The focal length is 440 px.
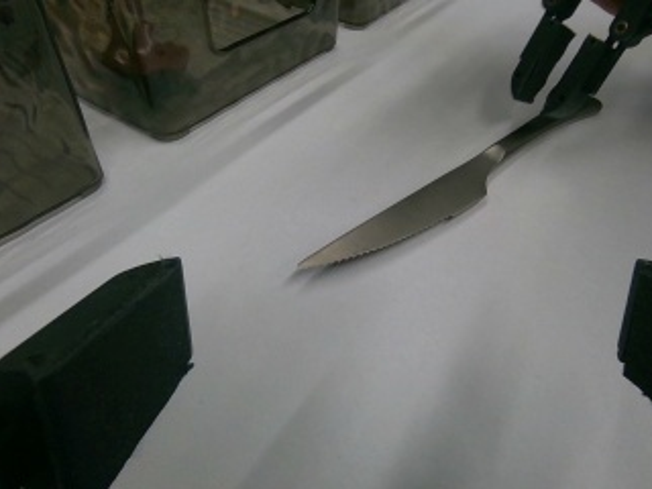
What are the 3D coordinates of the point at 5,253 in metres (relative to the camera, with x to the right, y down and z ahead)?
(-0.117, 0.003, 0.171)

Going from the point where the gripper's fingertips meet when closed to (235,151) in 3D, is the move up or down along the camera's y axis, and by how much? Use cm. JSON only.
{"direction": "up", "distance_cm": 5.2}

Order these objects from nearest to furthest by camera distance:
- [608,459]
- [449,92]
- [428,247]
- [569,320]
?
1. [608,459]
2. [569,320]
3. [428,247]
4. [449,92]

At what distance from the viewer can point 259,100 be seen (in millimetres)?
249

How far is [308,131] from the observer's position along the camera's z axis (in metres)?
0.234

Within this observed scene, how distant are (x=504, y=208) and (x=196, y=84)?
0.510ft

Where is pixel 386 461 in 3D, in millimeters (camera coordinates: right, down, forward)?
(17, 62, 125)

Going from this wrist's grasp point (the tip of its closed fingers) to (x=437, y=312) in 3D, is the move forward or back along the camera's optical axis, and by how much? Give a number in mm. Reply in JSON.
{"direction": "forward", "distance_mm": 48}

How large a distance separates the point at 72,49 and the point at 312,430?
0.199 m

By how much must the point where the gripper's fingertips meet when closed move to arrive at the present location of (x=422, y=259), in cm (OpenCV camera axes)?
(2.0, -0.1, 6.5)

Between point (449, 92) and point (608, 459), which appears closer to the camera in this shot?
point (608, 459)

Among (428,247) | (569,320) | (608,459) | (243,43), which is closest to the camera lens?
(608,459)

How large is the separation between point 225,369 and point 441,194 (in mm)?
122

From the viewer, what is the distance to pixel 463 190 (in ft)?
0.673

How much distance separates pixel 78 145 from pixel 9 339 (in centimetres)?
7.4

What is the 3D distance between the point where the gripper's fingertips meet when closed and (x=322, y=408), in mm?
53

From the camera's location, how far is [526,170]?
22.1 centimetres

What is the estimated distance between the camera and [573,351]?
0.491 ft

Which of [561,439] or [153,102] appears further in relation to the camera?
[153,102]

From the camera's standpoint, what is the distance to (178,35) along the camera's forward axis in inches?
7.56

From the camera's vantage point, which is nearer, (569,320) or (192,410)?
(192,410)

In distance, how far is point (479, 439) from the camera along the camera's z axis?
0.129m

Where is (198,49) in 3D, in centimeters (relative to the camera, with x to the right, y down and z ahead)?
(-5.7, -8.8, 20.4)

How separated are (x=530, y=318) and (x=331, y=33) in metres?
0.219

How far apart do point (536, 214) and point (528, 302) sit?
5.4 cm

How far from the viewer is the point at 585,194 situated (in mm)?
211

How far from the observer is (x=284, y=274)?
0.170 metres
